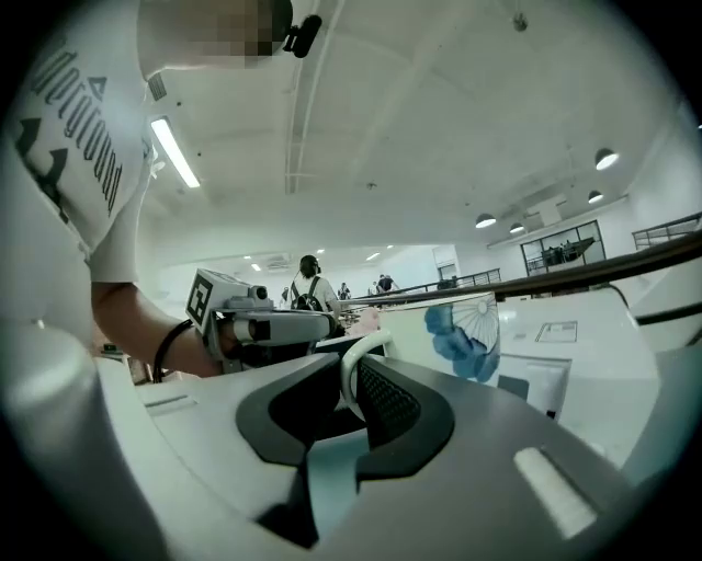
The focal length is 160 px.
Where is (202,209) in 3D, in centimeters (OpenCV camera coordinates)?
(-315.8, -138.4, 265.9)

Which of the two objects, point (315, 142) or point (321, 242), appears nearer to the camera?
point (315, 142)

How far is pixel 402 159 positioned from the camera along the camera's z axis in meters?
2.829

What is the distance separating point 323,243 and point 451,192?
3666 mm

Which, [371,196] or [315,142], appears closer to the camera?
[315,142]

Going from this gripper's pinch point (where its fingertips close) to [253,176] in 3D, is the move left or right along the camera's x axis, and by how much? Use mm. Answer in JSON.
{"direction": "left", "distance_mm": 1819}

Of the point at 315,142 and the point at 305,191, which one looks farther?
the point at 305,191

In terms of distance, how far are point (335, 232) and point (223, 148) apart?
8.718ft

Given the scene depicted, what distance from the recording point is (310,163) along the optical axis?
2678mm

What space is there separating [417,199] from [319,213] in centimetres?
267.1

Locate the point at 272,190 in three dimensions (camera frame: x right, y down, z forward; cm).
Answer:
(-163.0, -175.4, 300.2)

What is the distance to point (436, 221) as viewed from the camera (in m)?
4.457

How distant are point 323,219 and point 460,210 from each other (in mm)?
4300

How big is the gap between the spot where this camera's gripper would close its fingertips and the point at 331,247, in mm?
3633

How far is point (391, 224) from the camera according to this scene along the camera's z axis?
158.87 inches

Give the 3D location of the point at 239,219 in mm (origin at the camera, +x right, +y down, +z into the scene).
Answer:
(-2324, -1153, 2959)

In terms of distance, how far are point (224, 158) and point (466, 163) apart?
480.7 centimetres

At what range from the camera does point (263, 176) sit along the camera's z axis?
262.0cm

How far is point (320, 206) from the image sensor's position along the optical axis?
11.382 feet

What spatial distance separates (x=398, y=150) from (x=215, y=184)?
3.567 meters

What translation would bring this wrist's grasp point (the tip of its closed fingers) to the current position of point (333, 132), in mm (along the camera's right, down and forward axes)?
(-275, -2321, 2024)

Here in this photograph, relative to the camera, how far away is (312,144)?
2286mm

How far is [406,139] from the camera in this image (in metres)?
2.390

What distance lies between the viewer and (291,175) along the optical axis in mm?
2701
